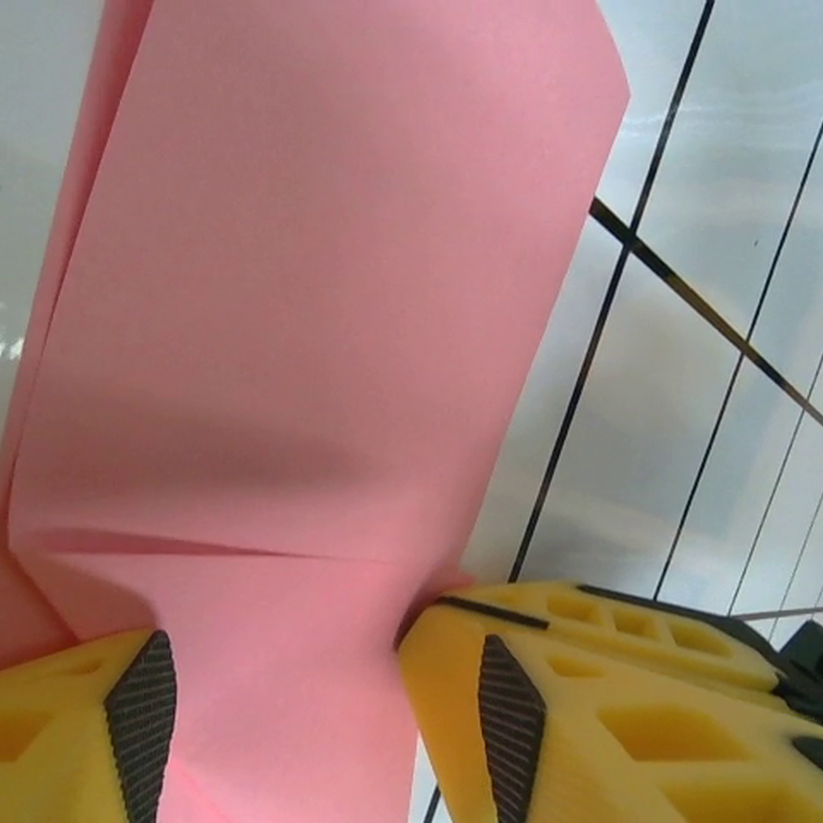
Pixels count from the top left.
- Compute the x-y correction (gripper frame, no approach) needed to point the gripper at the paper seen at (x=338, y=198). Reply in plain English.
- It's 0.1cm to the right and 5.7cm up.
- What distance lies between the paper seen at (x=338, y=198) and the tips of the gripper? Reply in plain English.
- About 6.6cm straight-line.
